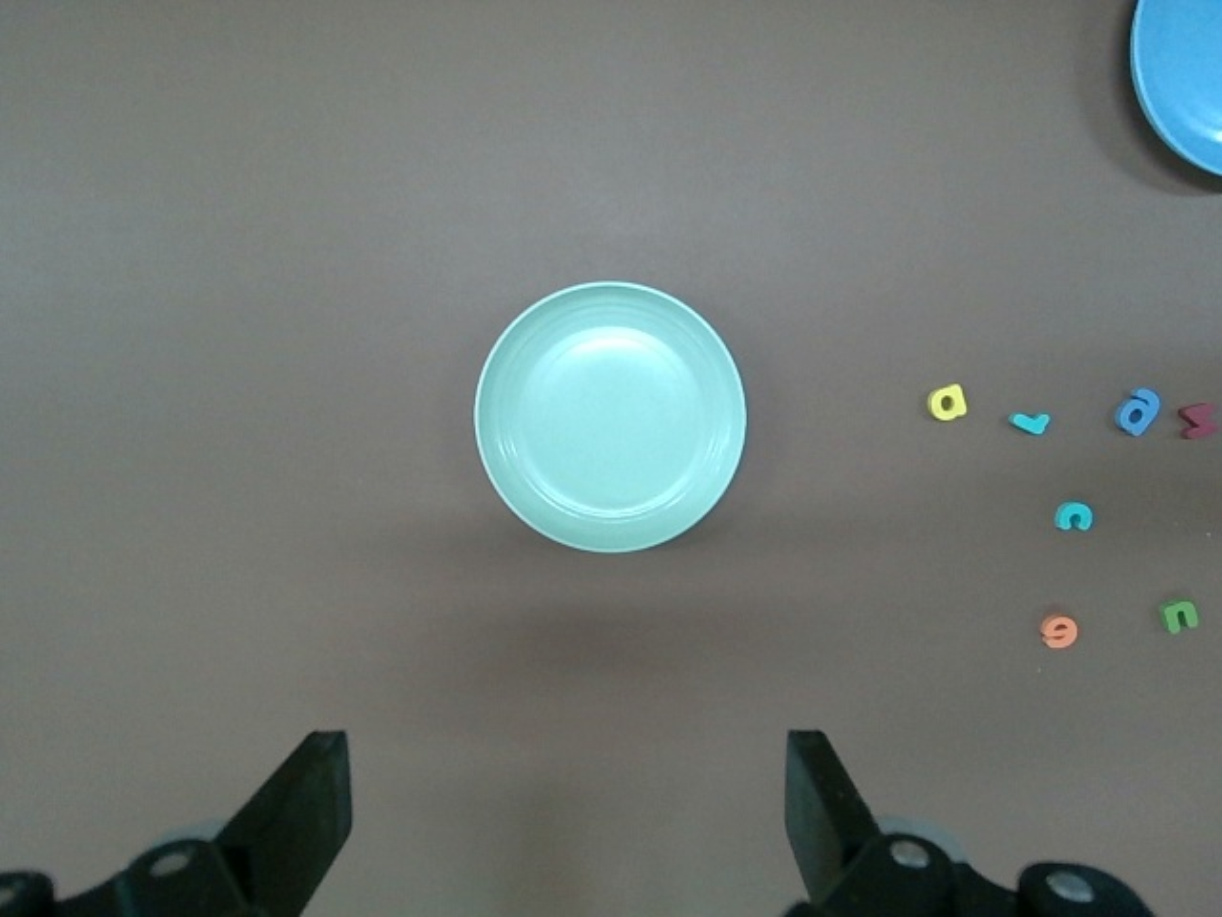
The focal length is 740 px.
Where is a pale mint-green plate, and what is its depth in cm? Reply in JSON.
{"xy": [608, 396], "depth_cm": 55.2}
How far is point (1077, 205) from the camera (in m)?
0.536
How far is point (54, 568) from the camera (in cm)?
58.5
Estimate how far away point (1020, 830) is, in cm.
61.0
